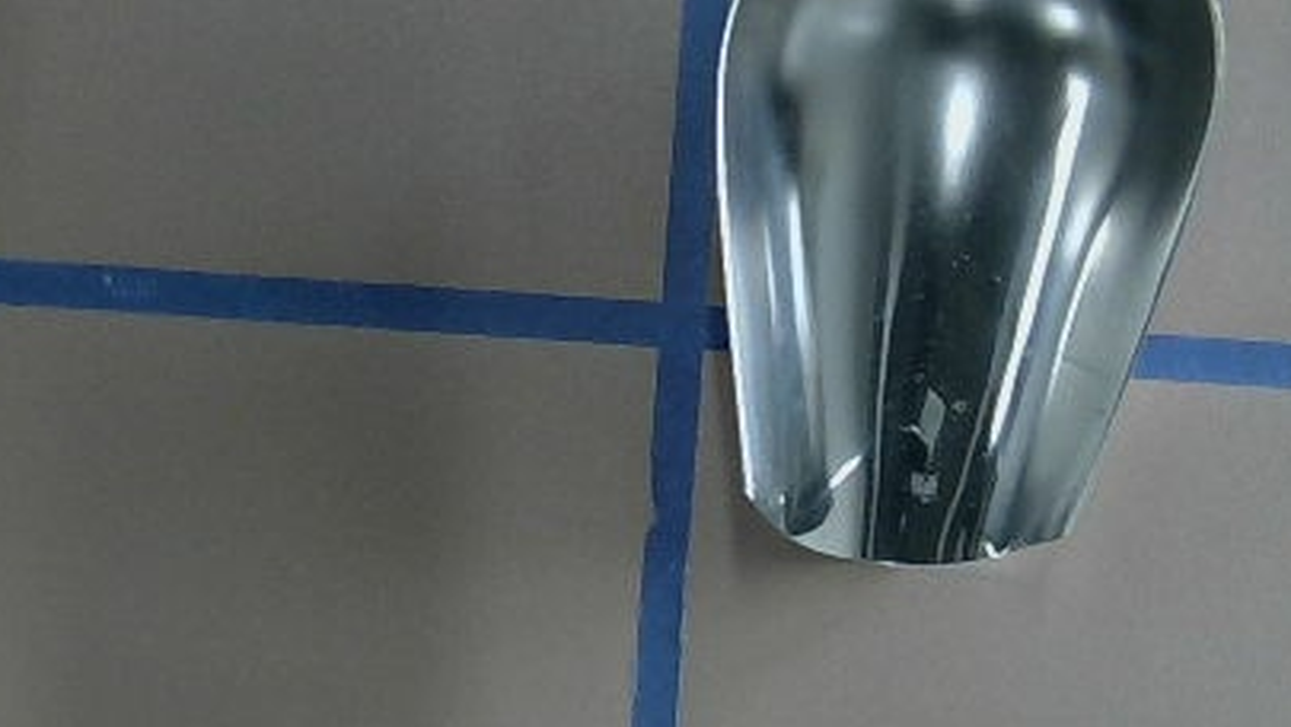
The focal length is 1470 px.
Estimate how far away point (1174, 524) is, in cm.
33.1
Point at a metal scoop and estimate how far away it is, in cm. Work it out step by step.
Location: (970, 68)
Edges: (717, 106), (1190, 195)
Size in pixels = sqrt((1190 - 717)**2 + (195 - 106)**2) = 481 px
Real size ~ 9.6 cm
Depth = focal length * real size / size in pixels = 1470 * 9.6 / 481 = 29.3 cm
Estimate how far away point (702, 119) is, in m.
0.33
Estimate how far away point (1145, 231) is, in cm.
29.5
